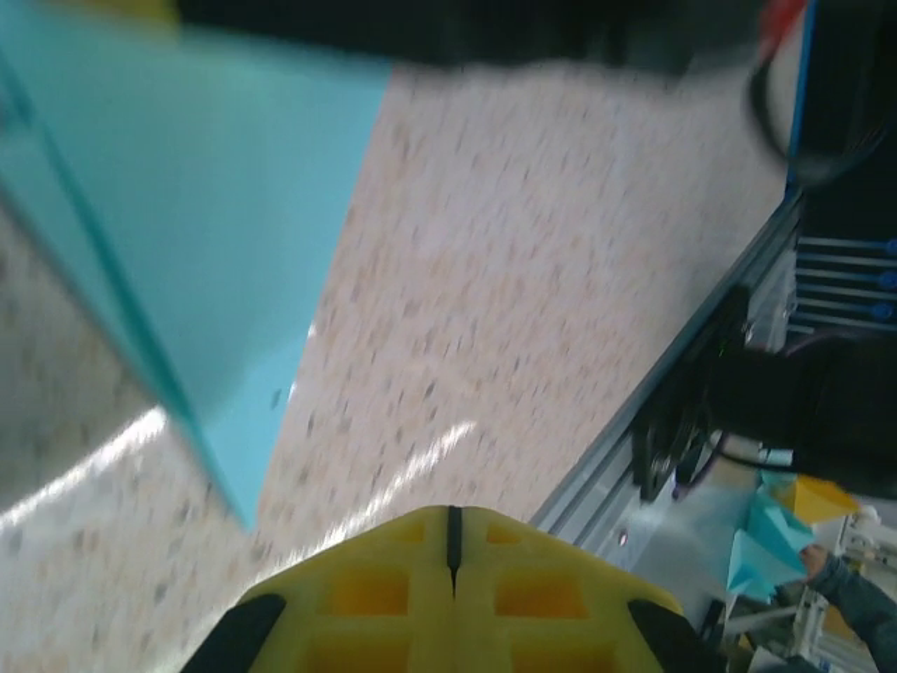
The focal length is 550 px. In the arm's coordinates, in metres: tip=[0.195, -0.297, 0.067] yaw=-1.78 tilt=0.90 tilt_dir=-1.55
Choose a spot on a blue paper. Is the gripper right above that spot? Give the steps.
Blue paper: at (182, 171)
Going straight down, the gripper lands at: (263, 433)
Error right in the picture: about -0.010 m
Error up in the picture: about 0.060 m
Picture right, in the arm's axes = (cos(yaw), sin(yaw)) = (cos(-1.78), sin(-1.78)) = (-0.208, -0.978)
Picture up, in the arm's axes = (-sin(yaw), cos(yaw)) = (0.978, -0.208)
Move = error right * picture right + error up * picture up = -0.010 * (-0.208, -0.978) + 0.060 * (0.978, -0.208) = (0.061, -0.003) m
Target = tip + move = (0.195, -0.297) + (0.061, -0.003) = (0.256, -0.300) m
Length of the move = sqrt(0.061^2 + (-0.003)^2) = 0.061 m
Lined up (within 0.02 m)? 0.061 >= 0.02, so no
